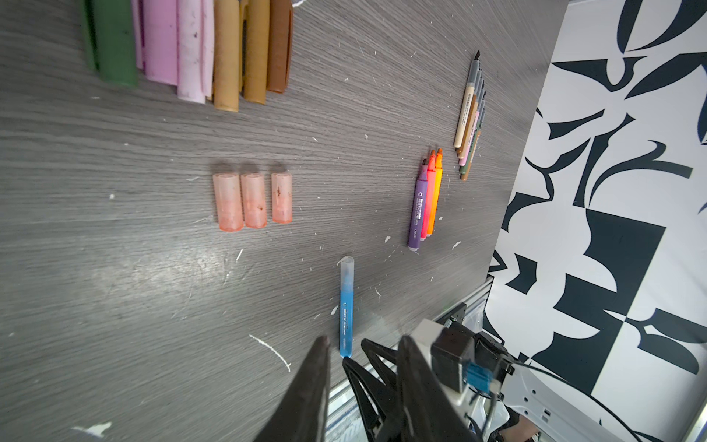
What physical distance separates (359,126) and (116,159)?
178mm

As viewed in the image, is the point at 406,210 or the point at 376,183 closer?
the point at 376,183

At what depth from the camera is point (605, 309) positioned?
0.597 metres

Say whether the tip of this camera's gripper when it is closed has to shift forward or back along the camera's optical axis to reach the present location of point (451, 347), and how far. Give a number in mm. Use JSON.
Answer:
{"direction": "forward", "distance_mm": 99}

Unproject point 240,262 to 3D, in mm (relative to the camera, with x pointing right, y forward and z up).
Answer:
(-94, 194, -37)

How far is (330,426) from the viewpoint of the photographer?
13.28 inches

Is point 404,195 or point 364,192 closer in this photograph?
point 364,192

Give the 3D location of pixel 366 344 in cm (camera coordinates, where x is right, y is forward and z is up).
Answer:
(0.8, 29.3, -14.6)

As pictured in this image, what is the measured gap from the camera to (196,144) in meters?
0.154

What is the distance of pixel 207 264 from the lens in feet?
0.582

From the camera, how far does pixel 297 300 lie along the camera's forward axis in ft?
0.803

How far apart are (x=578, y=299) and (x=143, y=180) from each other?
2.859 feet

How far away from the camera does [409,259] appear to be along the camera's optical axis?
1.242 ft

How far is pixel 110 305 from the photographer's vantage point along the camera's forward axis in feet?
0.478

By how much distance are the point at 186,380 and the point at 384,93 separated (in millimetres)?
289

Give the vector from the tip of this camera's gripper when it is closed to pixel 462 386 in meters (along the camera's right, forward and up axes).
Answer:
(0.078, 0.092, -0.073)

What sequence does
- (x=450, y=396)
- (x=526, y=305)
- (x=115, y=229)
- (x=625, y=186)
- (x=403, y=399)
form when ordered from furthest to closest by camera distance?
1. (x=526, y=305)
2. (x=625, y=186)
3. (x=450, y=396)
4. (x=115, y=229)
5. (x=403, y=399)

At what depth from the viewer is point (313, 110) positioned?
202 mm

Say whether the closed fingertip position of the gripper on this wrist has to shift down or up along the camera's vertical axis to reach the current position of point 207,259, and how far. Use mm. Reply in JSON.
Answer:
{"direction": "up", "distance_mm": 19}

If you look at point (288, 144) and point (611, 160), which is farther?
point (611, 160)

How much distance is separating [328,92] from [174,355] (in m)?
0.221

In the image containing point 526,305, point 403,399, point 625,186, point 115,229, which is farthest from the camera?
point 526,305

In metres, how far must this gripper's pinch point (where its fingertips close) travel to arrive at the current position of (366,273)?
0.216

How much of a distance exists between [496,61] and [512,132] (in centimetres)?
19.2

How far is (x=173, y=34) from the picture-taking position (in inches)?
4.91

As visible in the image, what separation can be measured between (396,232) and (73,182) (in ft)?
0.946

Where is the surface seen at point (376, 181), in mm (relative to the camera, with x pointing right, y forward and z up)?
(20, 279, 33)
